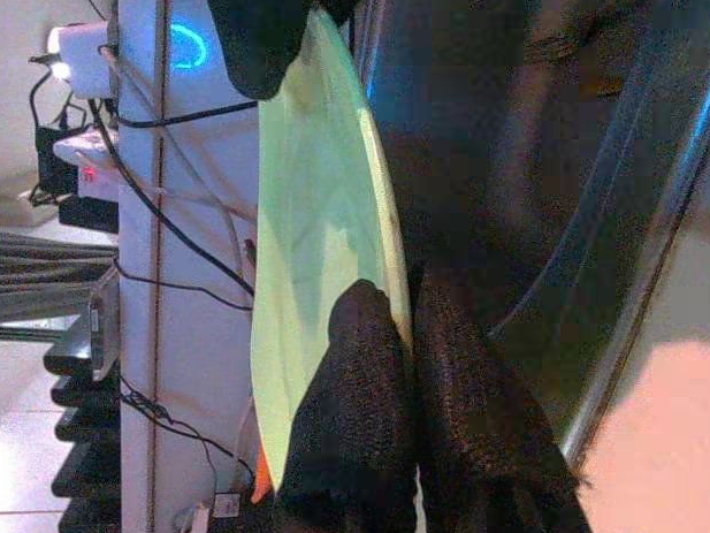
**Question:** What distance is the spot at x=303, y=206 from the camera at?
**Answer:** About 20.0 centimetres

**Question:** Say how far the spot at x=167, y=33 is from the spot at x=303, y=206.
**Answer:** About 41.2 centimetres

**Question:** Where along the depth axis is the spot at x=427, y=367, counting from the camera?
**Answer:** About 7.0 centimetres

